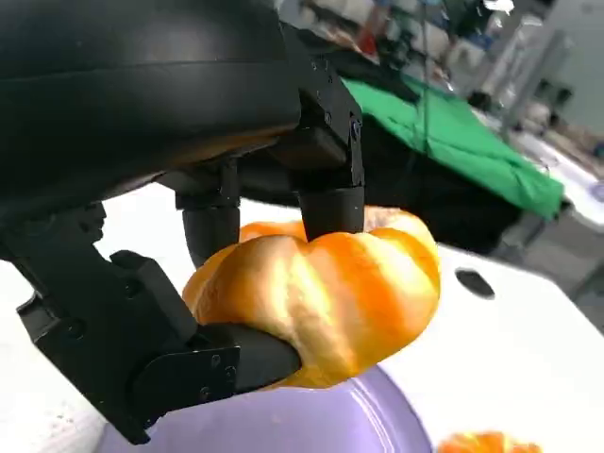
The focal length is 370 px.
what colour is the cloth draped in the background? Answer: the cloth in the background is bright green.
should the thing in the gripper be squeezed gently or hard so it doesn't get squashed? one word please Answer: gently
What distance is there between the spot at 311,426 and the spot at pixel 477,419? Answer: roughly 16.0 cm
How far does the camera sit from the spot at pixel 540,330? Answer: roughly 48.0 cm
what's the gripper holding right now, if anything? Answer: it's holding a puffy, shiny orange and cream thing that looks like a bread roll or pastry.
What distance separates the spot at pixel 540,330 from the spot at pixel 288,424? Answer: roughly 39.3 cm
